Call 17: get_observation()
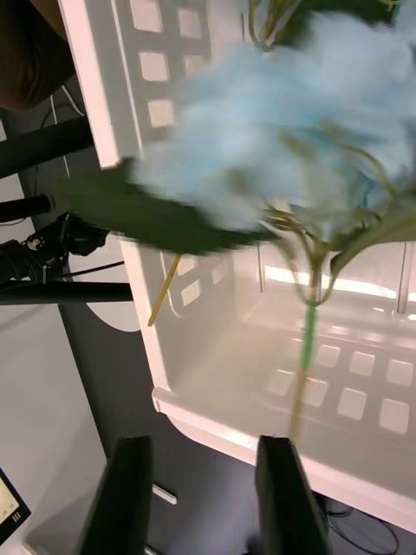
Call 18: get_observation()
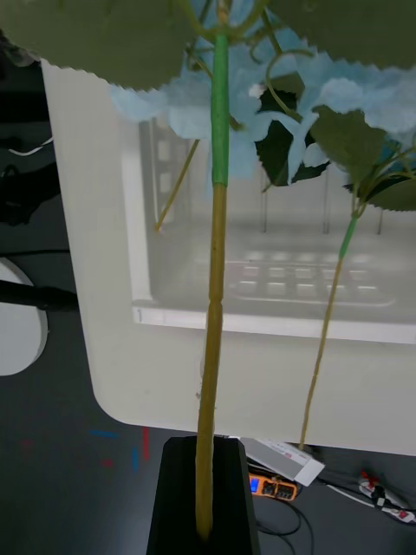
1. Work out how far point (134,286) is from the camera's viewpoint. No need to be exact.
0.3 m
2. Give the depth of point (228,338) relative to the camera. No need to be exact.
0.4 m
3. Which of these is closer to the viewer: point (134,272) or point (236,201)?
Point (134,272)
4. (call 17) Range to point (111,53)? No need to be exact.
0.2 m
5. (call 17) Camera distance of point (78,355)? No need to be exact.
2.2 m
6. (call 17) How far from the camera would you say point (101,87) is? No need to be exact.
0.2 m
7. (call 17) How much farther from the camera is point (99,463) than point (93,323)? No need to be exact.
0.6 m
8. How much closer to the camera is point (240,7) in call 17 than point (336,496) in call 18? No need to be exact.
1.0 m
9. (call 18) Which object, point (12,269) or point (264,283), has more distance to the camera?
Point (12,269)
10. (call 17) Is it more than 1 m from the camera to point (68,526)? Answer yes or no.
Yes
